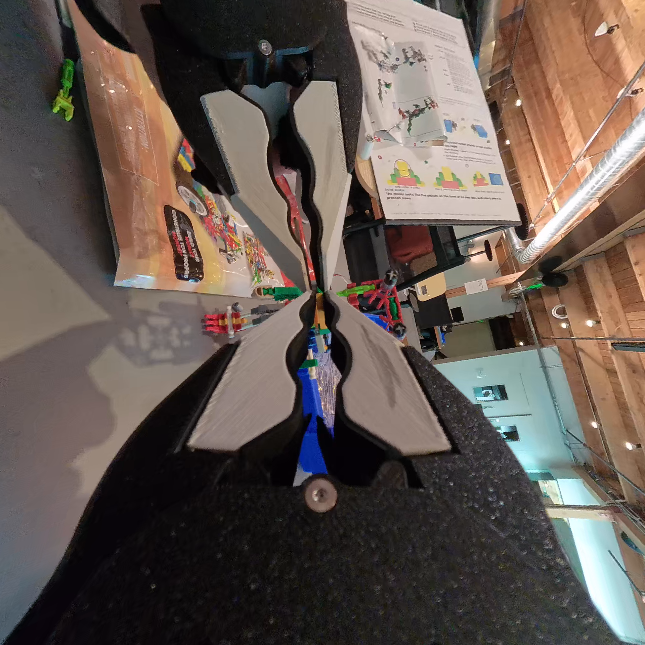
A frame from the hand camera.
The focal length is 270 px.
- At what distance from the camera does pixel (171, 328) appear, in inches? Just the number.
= 9.5
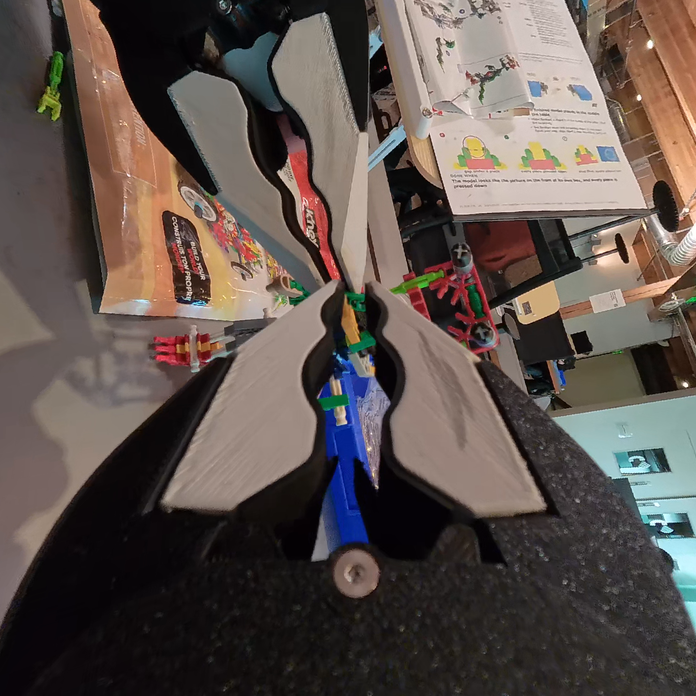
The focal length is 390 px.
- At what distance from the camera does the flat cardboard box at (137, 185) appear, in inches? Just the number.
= 10.2
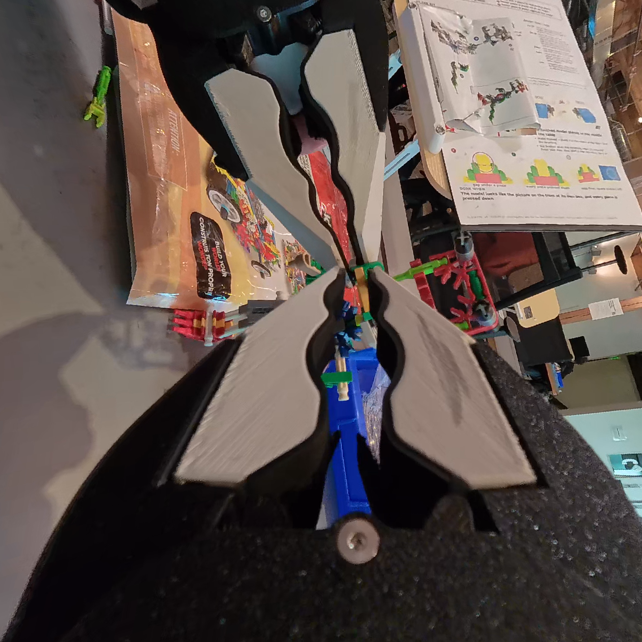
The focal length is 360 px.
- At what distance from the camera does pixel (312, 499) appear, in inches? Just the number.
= 13.2
